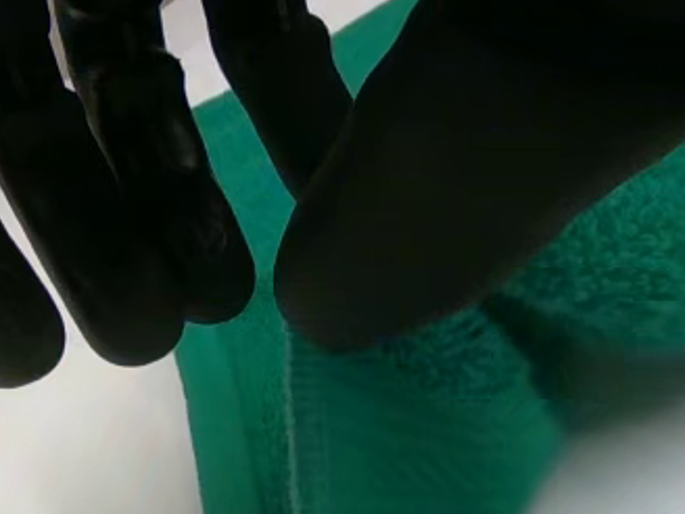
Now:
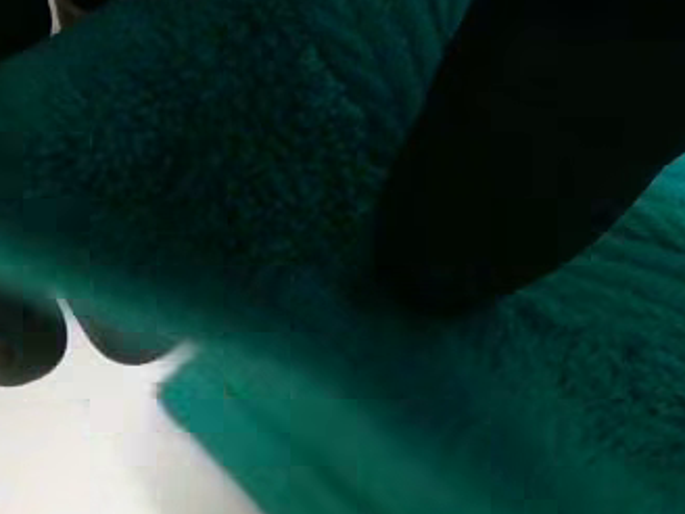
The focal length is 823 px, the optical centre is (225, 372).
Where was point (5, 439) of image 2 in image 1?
out of view
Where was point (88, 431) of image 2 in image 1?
out of view
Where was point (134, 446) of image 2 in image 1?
out of view
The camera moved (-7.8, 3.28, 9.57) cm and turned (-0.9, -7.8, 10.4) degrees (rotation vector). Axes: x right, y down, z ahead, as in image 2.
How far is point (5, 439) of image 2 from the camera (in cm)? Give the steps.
Same point in image 1: out of view, so can't triangulate
Depth ≈ 36.7 cm
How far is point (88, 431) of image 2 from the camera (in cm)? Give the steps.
Same point in image 1: out of view, so can't triangulate
Depth ≈ 31.1 cm
